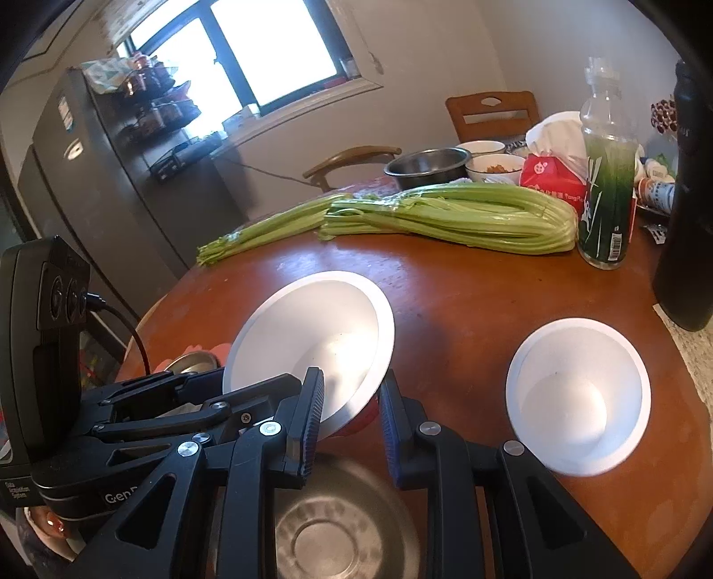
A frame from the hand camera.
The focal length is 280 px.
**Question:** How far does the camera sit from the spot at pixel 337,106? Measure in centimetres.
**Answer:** Maybe 103.8 centimetres.

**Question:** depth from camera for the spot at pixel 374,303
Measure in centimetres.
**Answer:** 14.0 centimetres, roughly.

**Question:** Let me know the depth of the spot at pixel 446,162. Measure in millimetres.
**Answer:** Estimated at 458 millimetres.

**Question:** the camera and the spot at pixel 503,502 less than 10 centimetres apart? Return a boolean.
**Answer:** True

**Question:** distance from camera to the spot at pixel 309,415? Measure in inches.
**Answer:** It's about 3.5 inches away.

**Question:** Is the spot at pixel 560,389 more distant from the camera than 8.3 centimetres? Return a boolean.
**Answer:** True

